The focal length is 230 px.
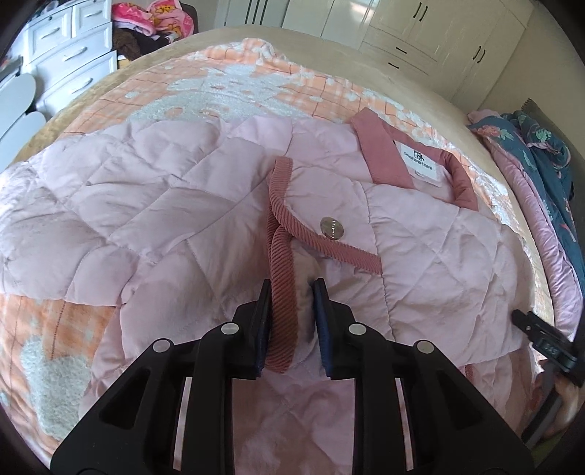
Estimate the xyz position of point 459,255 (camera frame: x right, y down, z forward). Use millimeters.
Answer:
(149, 20, 160)

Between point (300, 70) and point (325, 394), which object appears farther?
point (300, 70)

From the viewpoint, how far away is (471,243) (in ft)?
0.573

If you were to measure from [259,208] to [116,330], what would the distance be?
13.2 centimetres

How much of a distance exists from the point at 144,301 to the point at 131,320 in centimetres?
1.4

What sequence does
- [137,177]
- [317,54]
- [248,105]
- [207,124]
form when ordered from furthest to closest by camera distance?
[317,54], [248,105], [207,124], [137,177]

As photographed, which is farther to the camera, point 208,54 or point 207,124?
point 208,54

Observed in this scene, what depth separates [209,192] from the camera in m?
0.151

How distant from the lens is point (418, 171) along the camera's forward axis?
0.898ft

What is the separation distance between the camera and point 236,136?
0.194 m

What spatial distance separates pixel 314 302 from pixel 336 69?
0.702m

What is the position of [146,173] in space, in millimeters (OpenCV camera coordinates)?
(-111, -45, 141)

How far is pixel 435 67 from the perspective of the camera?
152.1 centimetres

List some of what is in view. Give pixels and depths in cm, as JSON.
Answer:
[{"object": "metal snap button", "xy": [332, 228], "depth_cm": 13.1}, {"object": "pale pink quilted jacket", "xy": [190, 204], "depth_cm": 14.1}]

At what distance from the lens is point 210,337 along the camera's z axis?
69 millimetres

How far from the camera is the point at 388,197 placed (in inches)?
6.87

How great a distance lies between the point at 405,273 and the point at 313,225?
0.232 feet

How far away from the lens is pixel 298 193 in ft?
0.458
